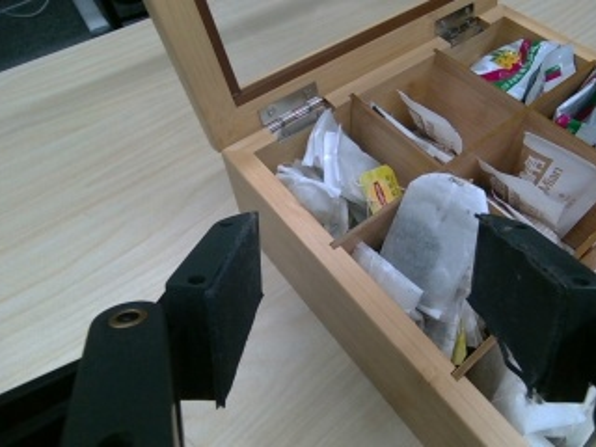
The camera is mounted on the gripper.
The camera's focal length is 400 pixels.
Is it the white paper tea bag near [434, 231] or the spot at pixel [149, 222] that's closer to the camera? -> the white paper tea bag near [434, 231]
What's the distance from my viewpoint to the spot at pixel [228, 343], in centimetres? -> 7.8 cm
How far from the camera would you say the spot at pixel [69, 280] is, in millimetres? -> 260 mm
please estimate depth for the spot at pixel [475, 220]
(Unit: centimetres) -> 15.2 cm
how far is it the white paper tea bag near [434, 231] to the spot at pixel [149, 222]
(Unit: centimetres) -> 19.4 cm
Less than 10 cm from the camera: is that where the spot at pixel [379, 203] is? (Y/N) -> N
